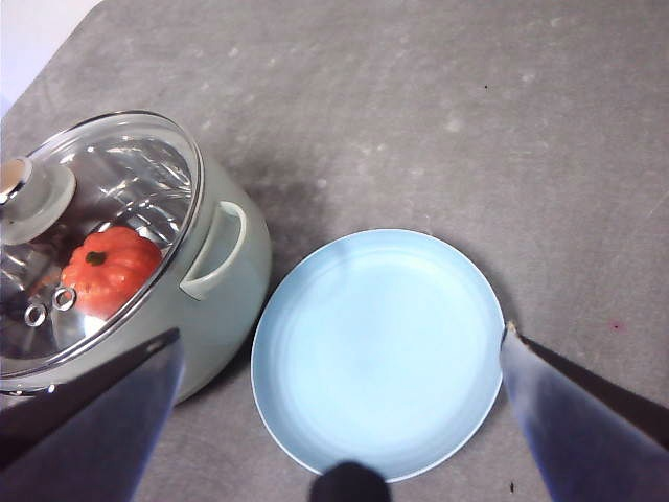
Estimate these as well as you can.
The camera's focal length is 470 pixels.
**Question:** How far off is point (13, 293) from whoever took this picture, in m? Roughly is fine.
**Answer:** That's 0.37 metres.

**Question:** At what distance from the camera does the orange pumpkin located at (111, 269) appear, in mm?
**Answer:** It's roughly 374 millimetres from the lens.

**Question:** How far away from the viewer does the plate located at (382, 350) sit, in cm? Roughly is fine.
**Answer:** Estimated at 38 centimetres.

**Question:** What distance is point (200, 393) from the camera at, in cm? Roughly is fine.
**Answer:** Somewhere near 42 centimetres.

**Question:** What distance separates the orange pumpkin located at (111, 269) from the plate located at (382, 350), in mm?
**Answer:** I get 224 millimetres.

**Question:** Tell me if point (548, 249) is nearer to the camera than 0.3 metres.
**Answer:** No

